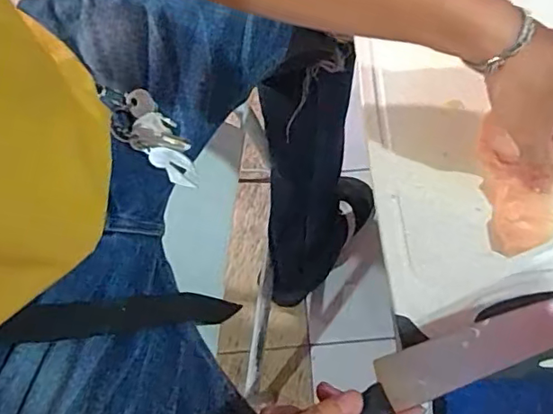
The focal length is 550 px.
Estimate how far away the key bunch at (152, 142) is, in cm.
45.6
